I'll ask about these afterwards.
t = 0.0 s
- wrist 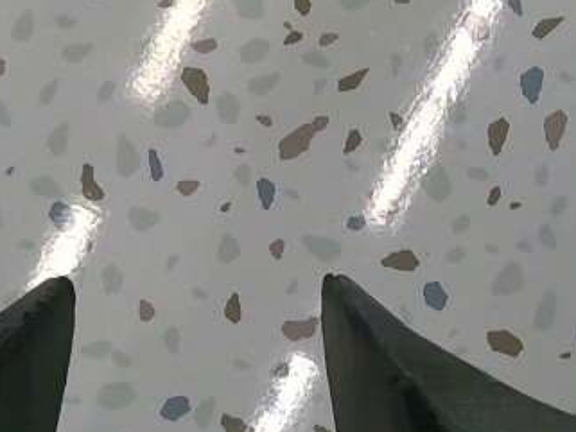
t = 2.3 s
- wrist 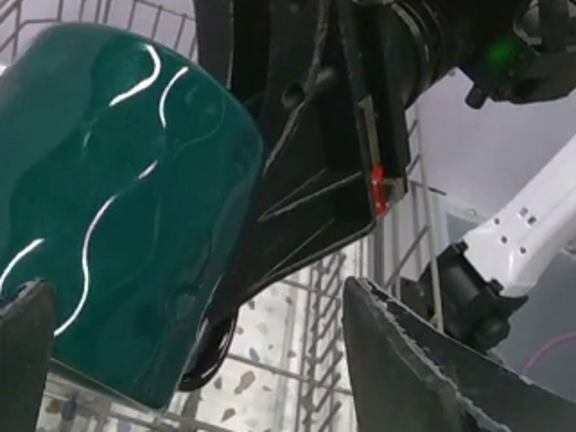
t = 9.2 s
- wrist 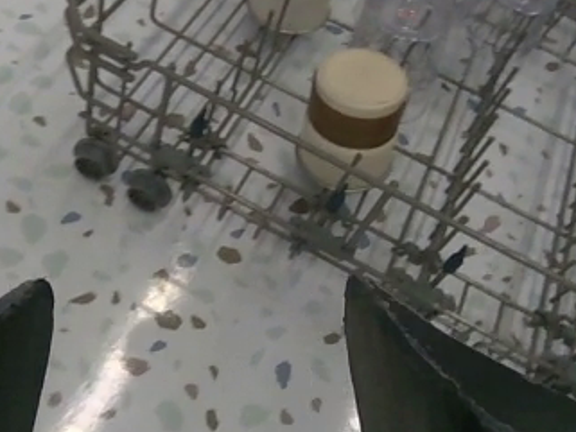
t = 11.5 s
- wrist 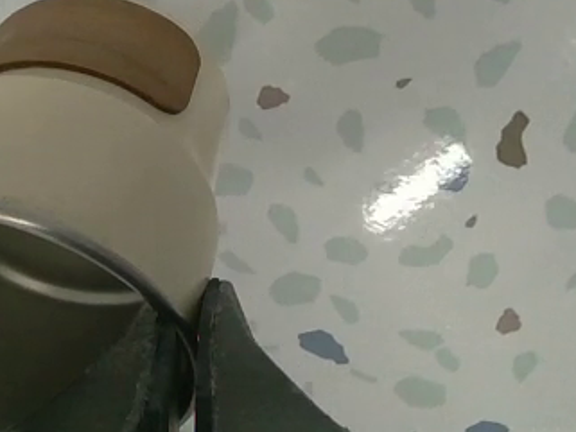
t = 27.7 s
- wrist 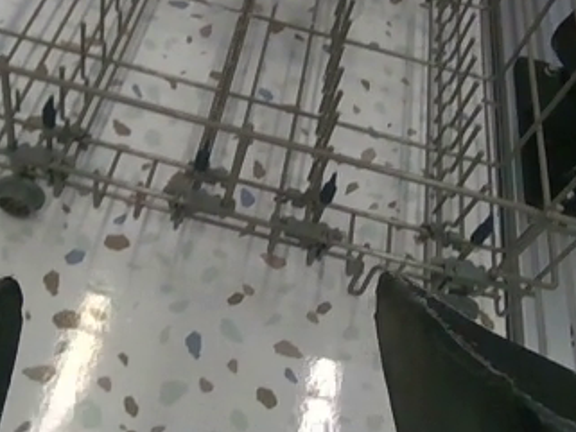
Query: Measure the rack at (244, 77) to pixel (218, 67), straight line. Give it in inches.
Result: around 1.1 in
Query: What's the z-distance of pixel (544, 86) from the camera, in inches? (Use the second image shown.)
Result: around 14.1 in
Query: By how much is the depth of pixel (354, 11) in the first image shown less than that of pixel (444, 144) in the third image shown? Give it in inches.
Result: 11.8 in
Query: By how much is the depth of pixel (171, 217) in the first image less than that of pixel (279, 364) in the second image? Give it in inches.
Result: 13.0 in
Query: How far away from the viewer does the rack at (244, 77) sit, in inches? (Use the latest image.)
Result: around 25.4 in
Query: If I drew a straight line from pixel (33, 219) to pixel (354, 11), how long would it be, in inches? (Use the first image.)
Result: around 7.6 in
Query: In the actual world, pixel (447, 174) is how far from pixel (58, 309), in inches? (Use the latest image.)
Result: around 14.0 in
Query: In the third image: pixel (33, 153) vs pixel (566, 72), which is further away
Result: pixel (566, 72)
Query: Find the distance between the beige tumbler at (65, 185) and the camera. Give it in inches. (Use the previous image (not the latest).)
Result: around 4.4 in
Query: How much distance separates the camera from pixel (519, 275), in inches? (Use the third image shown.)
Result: around 23.7 in
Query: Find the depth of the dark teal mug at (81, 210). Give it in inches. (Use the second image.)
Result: around 6.4 in
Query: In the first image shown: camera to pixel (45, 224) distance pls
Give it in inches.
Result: around 13.6 in
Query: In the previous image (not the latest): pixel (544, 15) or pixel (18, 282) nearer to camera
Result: pixel (18, 282)
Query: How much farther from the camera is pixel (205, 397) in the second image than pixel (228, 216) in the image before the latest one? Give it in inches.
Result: 14.3 in
